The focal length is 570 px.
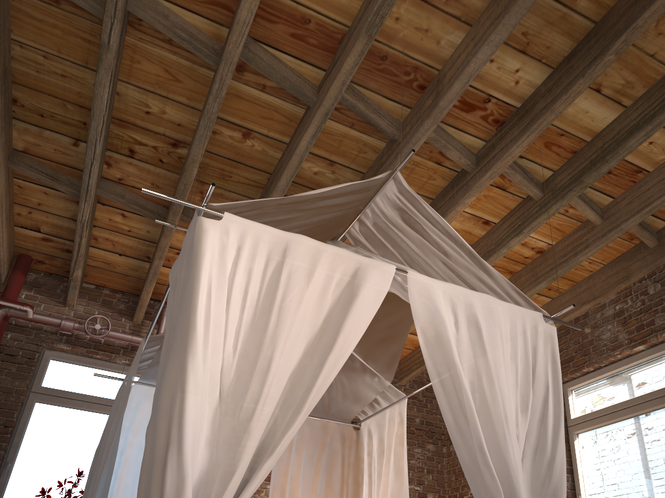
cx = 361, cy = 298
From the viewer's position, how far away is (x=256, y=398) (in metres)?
1.99

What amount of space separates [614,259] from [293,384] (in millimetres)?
3702

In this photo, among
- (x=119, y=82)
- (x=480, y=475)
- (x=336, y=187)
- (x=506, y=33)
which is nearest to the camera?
(x=480, y=475)

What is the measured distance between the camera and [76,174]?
4179 mm

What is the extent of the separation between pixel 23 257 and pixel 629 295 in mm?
5199

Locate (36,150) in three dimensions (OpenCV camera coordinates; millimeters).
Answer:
(-2262, -1034, 3987)

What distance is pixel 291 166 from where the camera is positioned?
369 centimetres

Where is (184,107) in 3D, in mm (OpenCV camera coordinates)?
(-1127, -1214, 3645)

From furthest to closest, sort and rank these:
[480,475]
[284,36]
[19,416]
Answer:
1. [19,416]
2. [284,36]
3. [480,475]

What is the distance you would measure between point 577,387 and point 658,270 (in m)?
1.24

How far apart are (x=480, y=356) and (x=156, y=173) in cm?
283

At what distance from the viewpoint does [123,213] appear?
4541 mm

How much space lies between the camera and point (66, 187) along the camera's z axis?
415cm

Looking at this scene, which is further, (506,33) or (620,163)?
(620,163)

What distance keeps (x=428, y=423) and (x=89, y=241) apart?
157 inches

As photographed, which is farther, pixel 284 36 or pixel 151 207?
pixel 151 207

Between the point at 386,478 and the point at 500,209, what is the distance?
2172mm

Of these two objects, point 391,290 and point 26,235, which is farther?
point 26,235

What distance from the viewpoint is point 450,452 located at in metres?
6.40

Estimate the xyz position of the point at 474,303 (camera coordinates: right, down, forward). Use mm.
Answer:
(526, 22, 2655)

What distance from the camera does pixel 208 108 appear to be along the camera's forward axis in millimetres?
3313

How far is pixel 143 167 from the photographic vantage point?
411 cm

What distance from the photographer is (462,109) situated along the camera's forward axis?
360 cm
